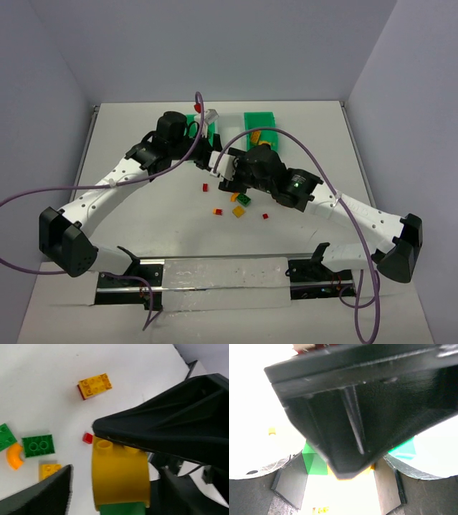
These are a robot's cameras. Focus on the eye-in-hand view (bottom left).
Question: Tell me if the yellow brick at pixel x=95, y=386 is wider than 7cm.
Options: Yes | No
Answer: No

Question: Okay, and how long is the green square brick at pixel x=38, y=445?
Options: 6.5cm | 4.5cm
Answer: 4.5cm

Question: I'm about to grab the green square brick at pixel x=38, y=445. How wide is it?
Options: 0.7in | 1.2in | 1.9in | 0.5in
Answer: 1.2in

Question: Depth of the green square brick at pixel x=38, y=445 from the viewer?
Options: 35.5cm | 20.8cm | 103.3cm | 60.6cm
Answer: 35.5cm

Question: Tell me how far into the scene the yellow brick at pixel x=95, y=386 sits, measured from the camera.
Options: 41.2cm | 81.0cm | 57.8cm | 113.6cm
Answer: 41.2cm

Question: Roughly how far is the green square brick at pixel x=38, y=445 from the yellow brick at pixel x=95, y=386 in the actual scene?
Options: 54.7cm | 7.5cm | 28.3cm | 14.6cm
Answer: 14.6cm

